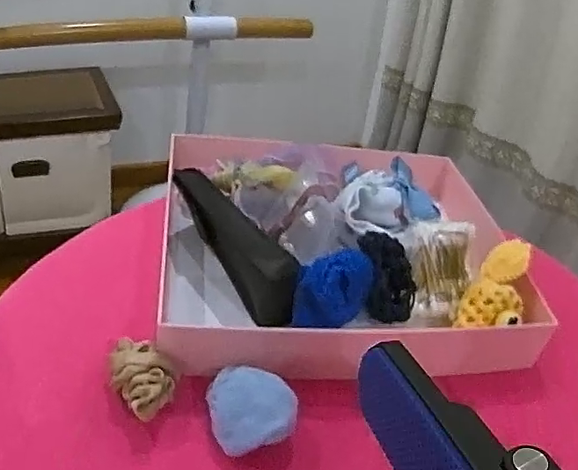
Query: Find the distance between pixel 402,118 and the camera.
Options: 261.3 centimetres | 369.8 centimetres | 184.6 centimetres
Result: 184.6 centimetres
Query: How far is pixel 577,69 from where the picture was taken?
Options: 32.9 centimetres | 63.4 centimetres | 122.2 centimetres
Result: 122.2 centimetres
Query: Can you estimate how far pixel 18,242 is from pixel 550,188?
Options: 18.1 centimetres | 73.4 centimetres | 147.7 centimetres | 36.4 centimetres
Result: 147.7 centimetres
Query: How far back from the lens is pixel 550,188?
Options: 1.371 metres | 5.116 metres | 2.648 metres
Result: 1.371 metres
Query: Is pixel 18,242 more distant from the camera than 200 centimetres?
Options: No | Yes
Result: No
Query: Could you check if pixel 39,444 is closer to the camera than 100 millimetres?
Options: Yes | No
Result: No
